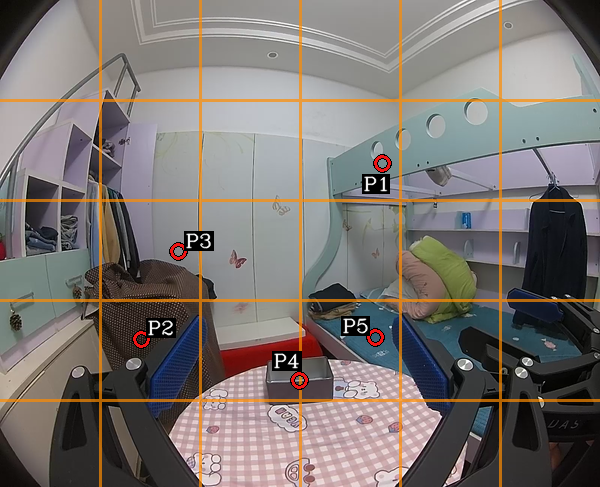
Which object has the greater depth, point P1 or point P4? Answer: Point P1
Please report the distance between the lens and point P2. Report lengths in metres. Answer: 0.76m
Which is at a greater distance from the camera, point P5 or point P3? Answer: Point P3
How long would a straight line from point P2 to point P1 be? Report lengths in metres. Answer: 1.54m
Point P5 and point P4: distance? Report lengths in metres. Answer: 1.01m
